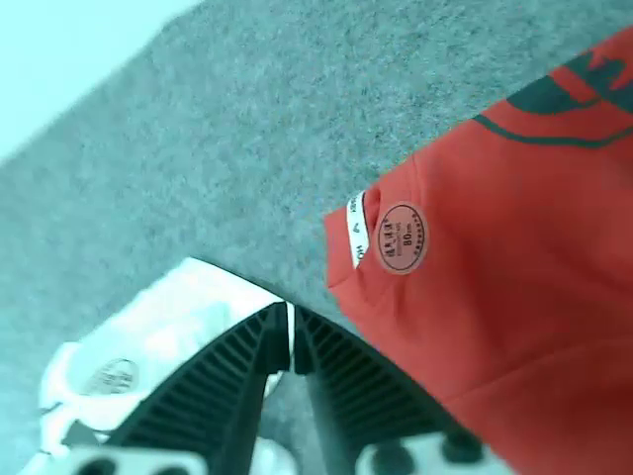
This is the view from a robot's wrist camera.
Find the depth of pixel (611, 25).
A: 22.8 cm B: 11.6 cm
A
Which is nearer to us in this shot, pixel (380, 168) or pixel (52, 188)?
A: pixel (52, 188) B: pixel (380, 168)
B
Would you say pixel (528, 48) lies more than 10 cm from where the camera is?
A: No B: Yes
B
